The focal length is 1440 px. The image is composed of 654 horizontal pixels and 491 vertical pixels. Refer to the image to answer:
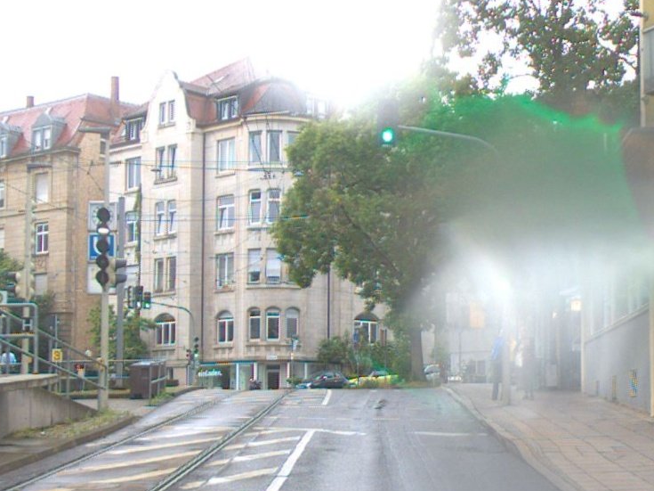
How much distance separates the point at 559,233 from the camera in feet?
121

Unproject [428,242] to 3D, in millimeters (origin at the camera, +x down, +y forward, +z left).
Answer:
(-134, 68904, -4875)

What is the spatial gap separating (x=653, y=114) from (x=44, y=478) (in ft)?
51.6

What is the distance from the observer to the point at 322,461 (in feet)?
57.2

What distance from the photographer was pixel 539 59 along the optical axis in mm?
40831

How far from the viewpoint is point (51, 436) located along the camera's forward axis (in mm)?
19642

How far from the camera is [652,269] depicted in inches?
1000

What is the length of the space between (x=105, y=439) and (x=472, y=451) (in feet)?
17.6

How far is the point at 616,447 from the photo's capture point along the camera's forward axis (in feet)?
62.2

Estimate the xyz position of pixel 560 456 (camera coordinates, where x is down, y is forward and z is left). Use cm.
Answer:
(256, 1809, -297)

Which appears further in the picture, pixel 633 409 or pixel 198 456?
pixel 633 409

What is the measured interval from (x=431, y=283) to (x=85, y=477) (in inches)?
2133

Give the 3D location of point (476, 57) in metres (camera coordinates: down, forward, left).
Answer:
(-4.67, 37.73, -3.93)

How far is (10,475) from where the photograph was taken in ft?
49.8

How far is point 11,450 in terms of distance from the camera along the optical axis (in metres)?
17.2

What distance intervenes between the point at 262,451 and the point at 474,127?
20.1m

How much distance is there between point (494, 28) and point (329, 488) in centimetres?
2510

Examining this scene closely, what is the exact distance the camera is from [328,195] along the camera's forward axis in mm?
71259

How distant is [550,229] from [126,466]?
22.3m
